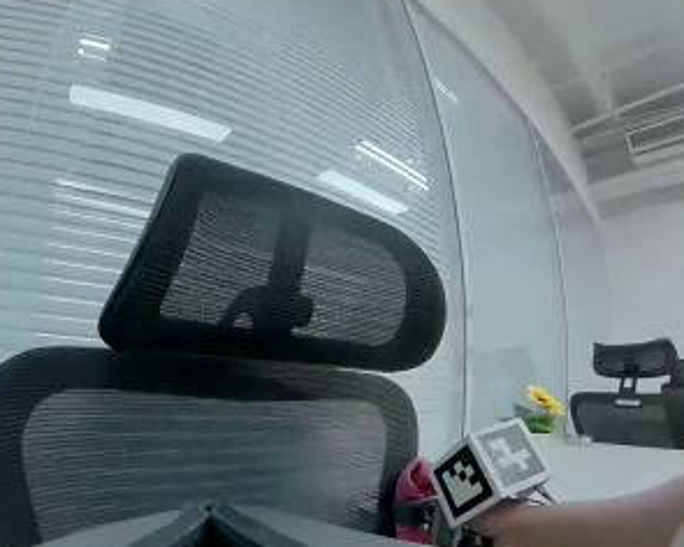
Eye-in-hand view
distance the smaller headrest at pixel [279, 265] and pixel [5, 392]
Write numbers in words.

two hundred fifty-six millimetres

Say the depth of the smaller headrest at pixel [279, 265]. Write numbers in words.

three hundred thirteen millimetres

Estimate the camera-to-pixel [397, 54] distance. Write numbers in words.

one thousand fifty-seven millimetres

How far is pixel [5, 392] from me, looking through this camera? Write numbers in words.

one hundred sixty-seven millimetres

